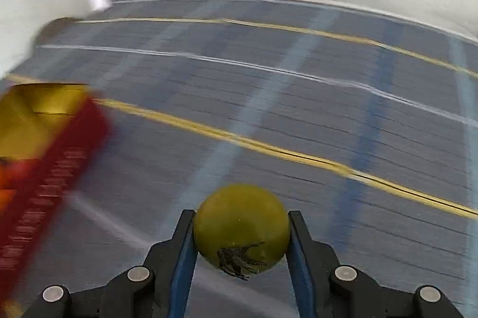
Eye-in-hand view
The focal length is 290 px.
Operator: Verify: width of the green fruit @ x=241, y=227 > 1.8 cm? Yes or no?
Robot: Yes
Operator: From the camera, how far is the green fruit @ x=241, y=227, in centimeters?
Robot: Approximately 9.7 cm
